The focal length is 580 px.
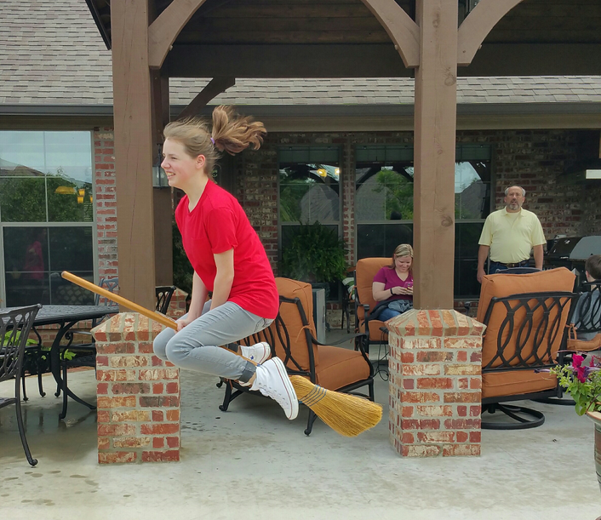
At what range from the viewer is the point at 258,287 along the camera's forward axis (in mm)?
2664

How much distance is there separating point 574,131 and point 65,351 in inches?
297

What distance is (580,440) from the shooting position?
154 inches

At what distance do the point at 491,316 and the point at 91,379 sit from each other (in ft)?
13.3

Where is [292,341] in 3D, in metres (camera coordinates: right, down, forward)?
(-0.06, 0.57, 4.09)

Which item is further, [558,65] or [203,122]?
[558,65]

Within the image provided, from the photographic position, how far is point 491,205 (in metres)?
8.66

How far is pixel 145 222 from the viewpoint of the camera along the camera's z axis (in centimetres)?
365

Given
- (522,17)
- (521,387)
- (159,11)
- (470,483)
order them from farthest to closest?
1. (522,17)
2. (159,11)
3. (521,387)
4. (470,483)

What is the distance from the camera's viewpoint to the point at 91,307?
5211 mm

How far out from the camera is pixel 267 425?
4.33 m

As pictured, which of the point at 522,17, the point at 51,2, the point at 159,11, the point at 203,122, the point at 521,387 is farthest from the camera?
the point at 51,2

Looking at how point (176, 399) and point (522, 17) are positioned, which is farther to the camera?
point (522, 17)

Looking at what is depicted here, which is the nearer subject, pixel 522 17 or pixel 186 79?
pixel 522 17

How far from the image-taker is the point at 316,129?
24.1 ft

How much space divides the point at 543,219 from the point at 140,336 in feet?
22.9

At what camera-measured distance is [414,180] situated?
3811mm

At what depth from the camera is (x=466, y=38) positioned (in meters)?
3.68

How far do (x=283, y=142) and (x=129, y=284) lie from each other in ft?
17.3

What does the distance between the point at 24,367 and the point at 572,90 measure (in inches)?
294

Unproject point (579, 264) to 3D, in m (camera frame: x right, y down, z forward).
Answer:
(3.57, 0.05, 7.45)

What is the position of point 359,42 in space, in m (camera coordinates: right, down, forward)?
(0.59, -2.16, 5.77)

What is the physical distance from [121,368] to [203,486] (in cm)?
88
